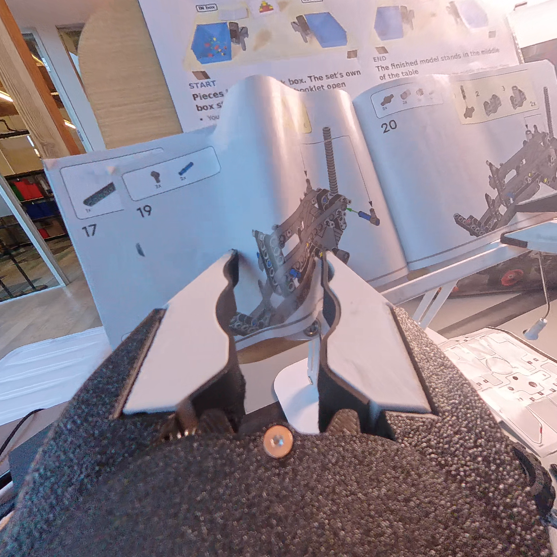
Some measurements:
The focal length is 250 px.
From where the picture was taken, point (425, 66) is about 18.7 cm away.
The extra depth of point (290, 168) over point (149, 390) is 6.8 cm.
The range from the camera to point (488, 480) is 4.9 cm.
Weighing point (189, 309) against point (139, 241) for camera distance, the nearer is point (189, 309).
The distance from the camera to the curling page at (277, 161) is 12.8 cm.
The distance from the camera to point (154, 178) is 14.6 cm.
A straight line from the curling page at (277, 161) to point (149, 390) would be 11.2 cm long.
